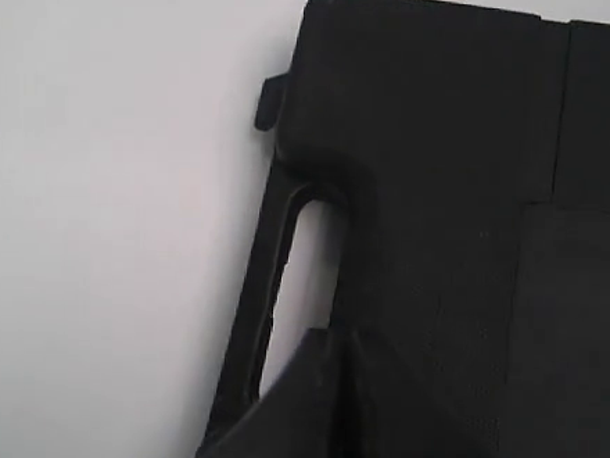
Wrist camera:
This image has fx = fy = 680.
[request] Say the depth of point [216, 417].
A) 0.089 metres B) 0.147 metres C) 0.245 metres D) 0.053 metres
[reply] C
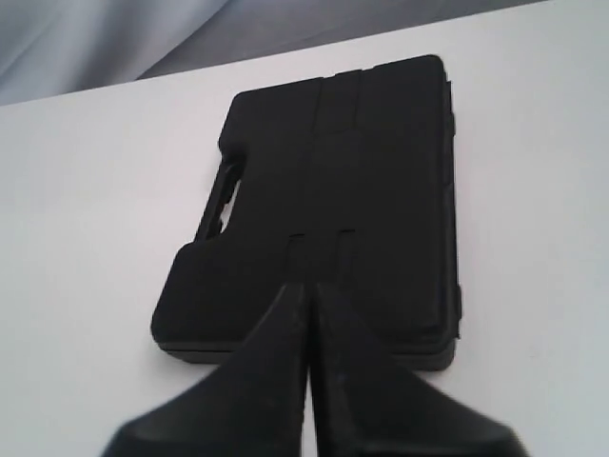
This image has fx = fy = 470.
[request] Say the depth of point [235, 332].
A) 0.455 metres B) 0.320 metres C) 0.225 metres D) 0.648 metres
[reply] B
